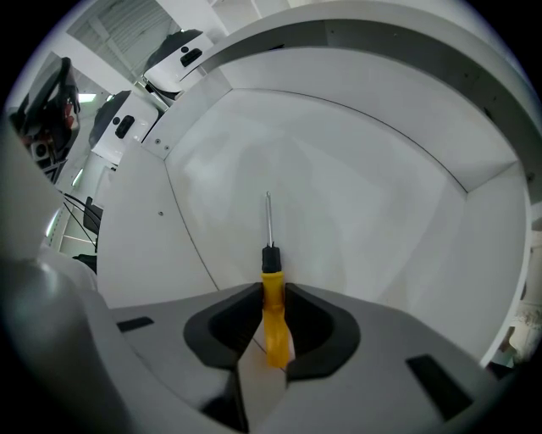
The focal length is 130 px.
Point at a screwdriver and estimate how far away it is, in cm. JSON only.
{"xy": [271, 275], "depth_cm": 10.7}
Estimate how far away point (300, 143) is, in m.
0.145
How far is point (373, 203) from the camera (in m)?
0.105
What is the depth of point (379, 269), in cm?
9.3
